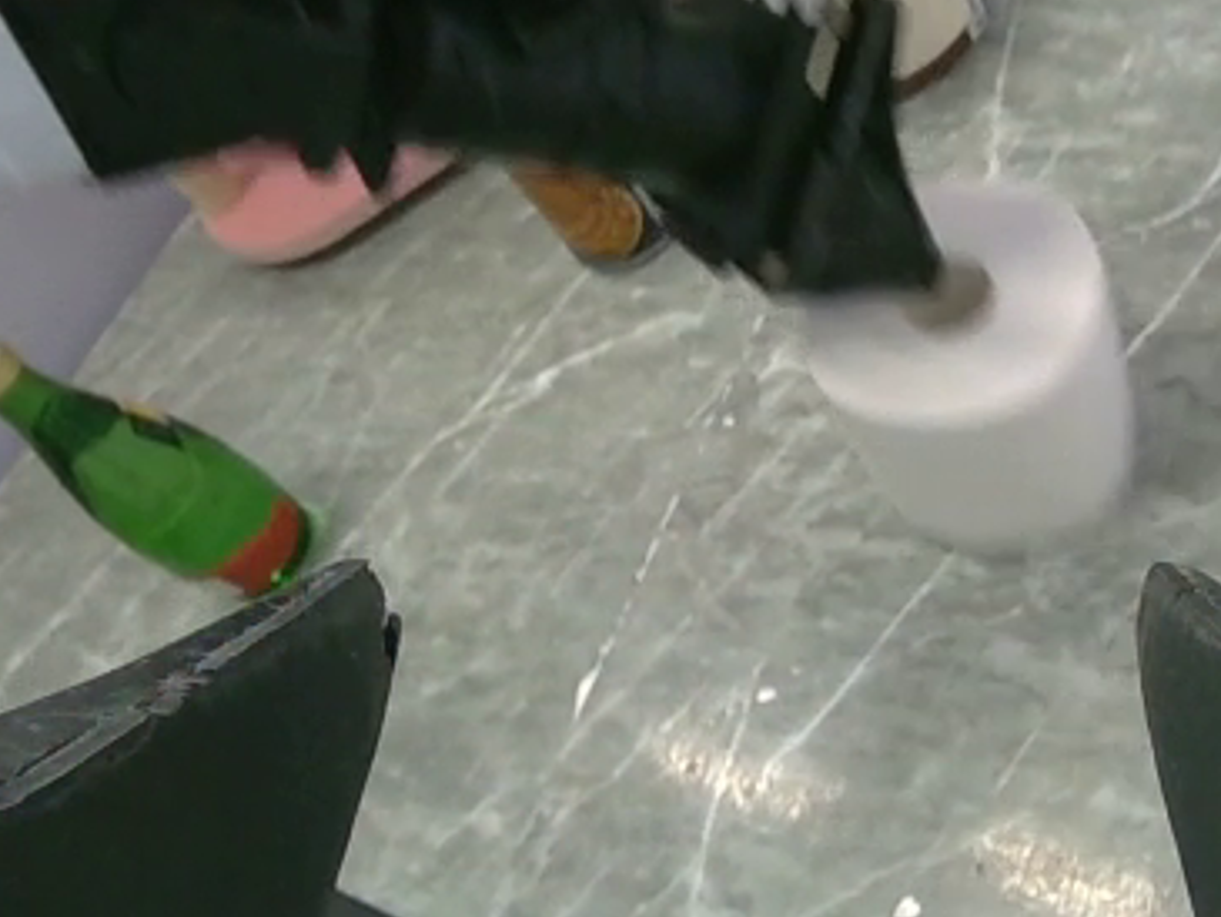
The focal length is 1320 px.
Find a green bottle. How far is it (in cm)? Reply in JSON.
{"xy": [152, 476], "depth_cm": 61.1}
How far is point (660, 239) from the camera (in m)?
0.700
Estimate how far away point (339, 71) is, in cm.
32.1
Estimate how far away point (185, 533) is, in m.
0.627
